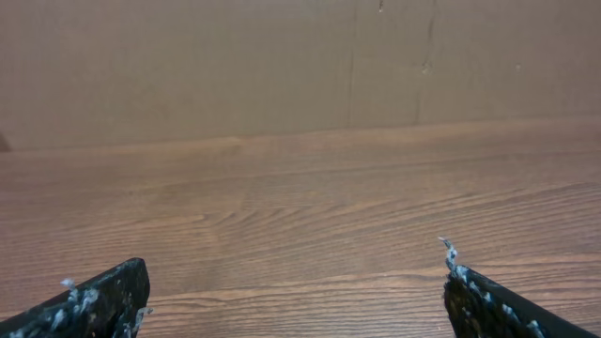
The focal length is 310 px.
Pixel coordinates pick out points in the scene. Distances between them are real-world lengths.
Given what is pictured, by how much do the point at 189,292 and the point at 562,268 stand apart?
0.373m

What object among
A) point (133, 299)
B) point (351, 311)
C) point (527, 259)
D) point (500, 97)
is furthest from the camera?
point (500, 97)

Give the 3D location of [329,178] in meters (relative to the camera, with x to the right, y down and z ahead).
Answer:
(0.042, 0.014, 0.467)

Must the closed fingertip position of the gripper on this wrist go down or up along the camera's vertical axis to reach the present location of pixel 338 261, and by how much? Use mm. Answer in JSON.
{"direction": "down", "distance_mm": 63}

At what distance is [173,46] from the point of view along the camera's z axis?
0.531 m

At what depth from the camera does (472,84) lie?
24.40 inches

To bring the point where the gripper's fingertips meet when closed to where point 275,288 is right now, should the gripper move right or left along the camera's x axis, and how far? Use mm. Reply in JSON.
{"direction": "left", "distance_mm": 24}

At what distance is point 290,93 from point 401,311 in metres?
0.437

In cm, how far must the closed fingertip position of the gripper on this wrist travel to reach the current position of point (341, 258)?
24.4

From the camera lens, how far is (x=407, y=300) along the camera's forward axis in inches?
10.98

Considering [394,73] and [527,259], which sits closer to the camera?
[527,259]

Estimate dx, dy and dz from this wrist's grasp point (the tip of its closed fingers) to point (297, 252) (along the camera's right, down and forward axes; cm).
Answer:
(-0.4, 5.7, 24.2)

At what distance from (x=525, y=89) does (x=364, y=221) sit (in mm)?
526

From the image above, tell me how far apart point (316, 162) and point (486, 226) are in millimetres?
260

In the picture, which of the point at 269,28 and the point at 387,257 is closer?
the point at 387,257

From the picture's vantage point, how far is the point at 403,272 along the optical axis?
1.011 ft

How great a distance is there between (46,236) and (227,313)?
10.70 inches

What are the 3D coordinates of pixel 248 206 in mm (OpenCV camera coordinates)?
(-72, 49, 413)

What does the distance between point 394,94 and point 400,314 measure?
45.7cm

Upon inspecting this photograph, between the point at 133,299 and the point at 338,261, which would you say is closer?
the point at 133,299

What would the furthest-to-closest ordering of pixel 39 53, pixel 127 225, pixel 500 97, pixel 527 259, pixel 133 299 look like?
pixel 500 97
pixel 39 53
pixel 127 225
pixel 527 259
pixel 133 299

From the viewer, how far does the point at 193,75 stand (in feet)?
1.833

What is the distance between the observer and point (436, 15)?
0.550m

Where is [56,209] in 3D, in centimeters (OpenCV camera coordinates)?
(-34.0, 5.6, 41.9)

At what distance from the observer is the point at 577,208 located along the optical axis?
0.385 metres

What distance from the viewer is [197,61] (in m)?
0.548

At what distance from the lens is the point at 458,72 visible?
606 mm
